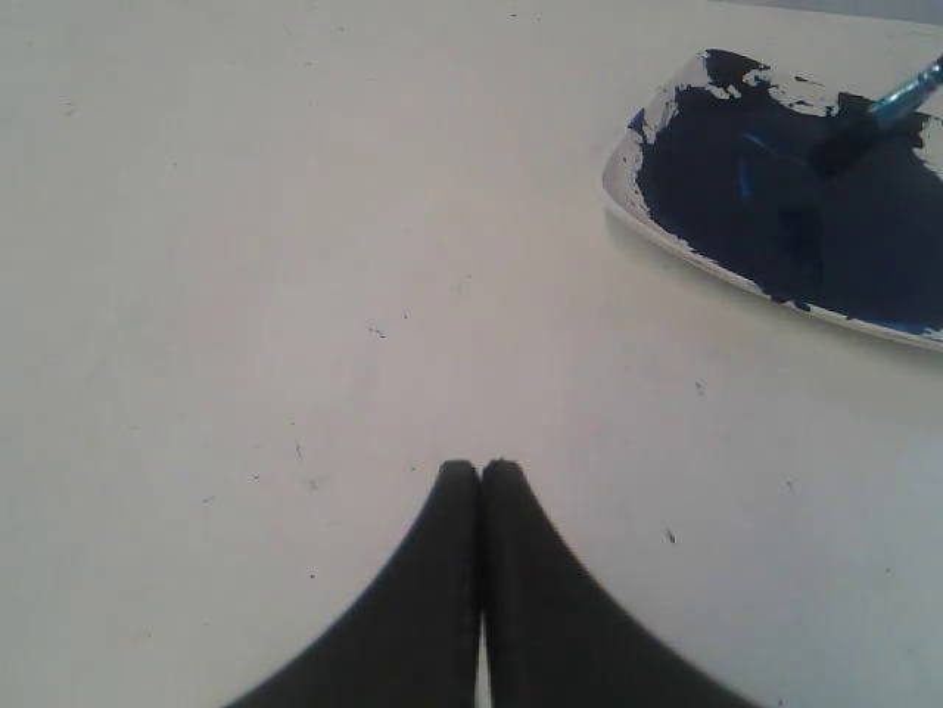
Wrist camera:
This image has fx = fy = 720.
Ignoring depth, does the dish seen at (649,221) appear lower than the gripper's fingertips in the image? No.
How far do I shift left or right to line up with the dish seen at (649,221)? Roughly 3.6 in to the right.
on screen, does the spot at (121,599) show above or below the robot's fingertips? In the picture, the spot at (121,599) is below the robot's fingertips.
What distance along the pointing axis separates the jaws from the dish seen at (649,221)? Still 10.6 in.
